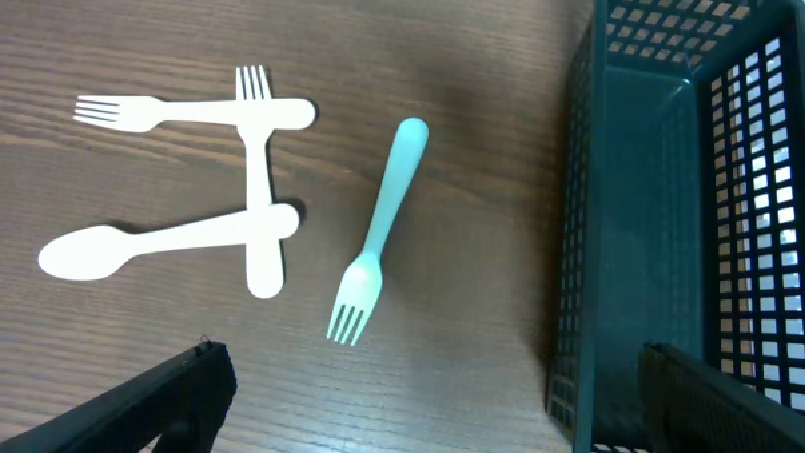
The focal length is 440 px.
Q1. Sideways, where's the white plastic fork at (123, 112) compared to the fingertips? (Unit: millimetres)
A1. Something like 214 mm to the left.

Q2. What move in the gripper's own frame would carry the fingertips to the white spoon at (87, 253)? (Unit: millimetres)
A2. Shift 215 mm to the left, 69 mm down and 160 mm forward.

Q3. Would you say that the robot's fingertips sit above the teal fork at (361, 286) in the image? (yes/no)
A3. No.

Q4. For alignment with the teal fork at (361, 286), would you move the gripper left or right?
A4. That's left.

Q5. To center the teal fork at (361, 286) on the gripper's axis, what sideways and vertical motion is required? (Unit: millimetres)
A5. To line the gripper up with the teal fork at (361, 286) in its own frame, it should move 44 mm to the left and 93 mm down.

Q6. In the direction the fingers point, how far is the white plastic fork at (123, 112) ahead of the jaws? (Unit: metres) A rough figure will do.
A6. About 0.23 m along the axis.

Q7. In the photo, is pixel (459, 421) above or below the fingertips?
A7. In the photo, pixel (459, 421) is below the fingertips.

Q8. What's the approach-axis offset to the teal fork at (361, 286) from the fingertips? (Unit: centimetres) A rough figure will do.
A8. Still 16 cm.

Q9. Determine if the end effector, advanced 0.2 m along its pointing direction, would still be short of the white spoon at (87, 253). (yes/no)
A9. no

